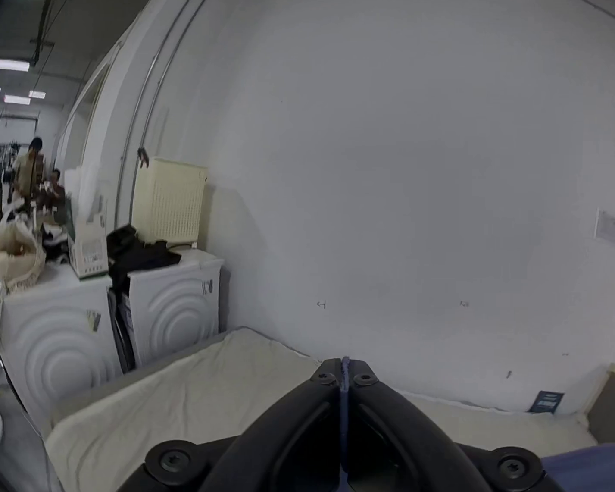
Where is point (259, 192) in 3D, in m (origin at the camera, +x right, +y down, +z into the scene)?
(-0.288, -0.316, 1.425)

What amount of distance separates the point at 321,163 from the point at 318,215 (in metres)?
0.271

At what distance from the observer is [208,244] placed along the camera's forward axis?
164.2 centimetres

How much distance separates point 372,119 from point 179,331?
1.413 meters

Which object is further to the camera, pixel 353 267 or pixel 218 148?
pixel 218 148

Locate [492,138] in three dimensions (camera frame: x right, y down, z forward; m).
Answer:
(0.808, -0.502, 0.819)

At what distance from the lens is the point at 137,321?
0.866 m

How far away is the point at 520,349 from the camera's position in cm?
76.8

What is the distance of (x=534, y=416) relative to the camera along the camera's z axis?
1.943ft

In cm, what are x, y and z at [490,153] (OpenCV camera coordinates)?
(79.2, -42.8, 83.2)

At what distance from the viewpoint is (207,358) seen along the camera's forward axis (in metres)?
0.933

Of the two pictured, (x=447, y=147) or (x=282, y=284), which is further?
(x=282, y=284)

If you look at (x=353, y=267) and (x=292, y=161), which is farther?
(x=292, y=161)

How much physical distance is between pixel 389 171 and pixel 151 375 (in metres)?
1.323

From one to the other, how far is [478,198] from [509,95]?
575mm

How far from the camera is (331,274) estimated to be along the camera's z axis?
1.219 meters

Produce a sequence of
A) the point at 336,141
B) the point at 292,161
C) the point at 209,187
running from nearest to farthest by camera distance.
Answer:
the point at 336,141
the point at 292,161
the point at 209,187

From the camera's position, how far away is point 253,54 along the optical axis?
57.60 inches

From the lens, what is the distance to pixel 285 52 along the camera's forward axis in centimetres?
132.6

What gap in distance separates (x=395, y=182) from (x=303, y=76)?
0.888 metres

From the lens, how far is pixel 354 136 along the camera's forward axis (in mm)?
1136

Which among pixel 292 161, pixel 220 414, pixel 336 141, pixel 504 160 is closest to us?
pixel 220 414

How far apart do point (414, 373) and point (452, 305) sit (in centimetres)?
39.6
